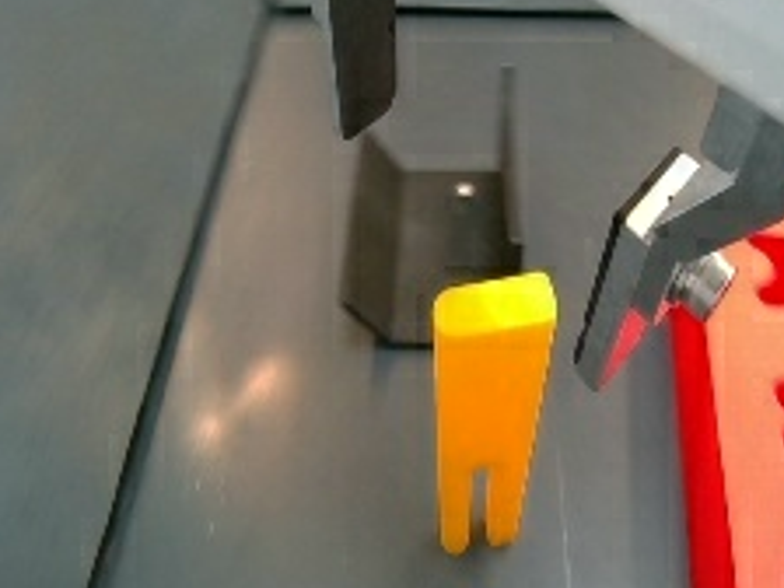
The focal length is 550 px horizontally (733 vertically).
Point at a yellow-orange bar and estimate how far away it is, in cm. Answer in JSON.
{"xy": [491, 337], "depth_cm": 17.5}
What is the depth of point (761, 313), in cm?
29.6
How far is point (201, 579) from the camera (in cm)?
29.0
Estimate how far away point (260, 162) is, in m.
0.435
